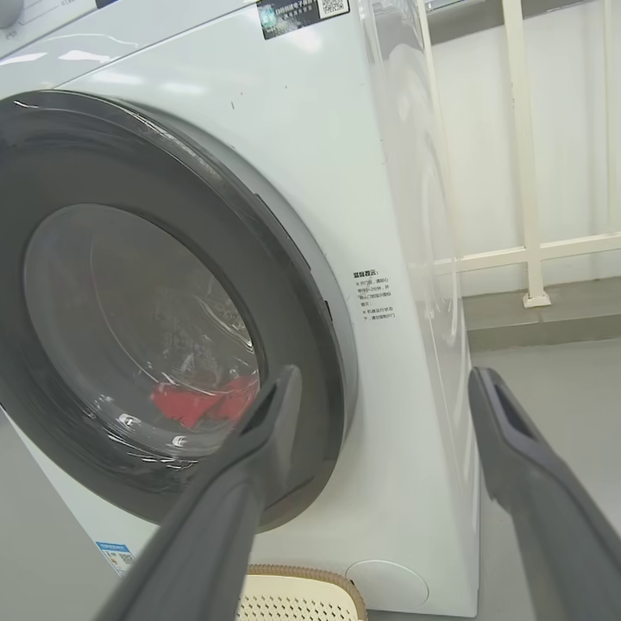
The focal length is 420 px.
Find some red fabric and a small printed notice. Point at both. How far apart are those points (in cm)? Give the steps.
Red fabric: pixel (185, 404), depth ≈ 57.1 cm
Small printed notice: pixel (373, 285), depth ≈ 37.3 cm
Offset in the image plane ≈ 28.5 cm
Depth offset = 57.1 − 37.3 = 19.8 cm
Straight-line distance = √(offset in the image plane² + depth offset²) = √(28.5² + 19.8²) = 34.7 cm
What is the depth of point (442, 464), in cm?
44.6
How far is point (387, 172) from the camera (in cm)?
33.1
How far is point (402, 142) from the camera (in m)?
0.373
